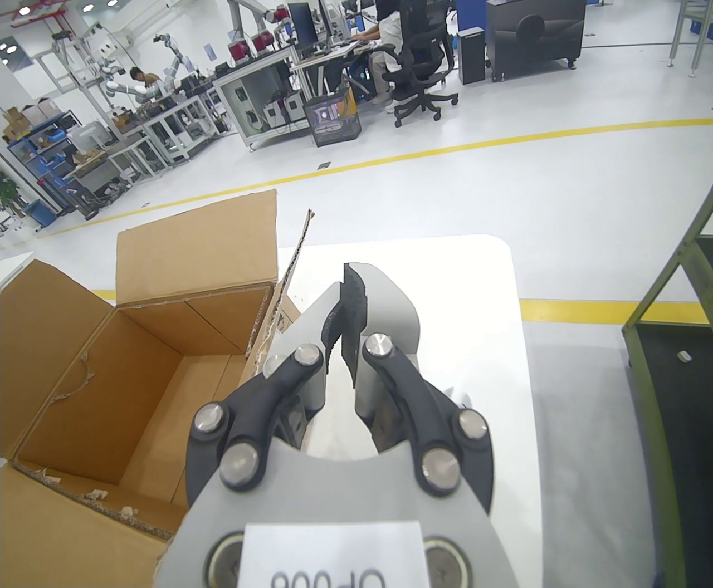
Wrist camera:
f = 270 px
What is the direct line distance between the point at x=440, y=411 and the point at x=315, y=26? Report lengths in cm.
398.5
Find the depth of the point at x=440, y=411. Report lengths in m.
0.071
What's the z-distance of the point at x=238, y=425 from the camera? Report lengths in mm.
64
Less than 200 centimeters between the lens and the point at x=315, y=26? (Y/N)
N
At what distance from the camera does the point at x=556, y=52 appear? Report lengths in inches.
91.8
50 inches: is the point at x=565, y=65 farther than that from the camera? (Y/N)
Y
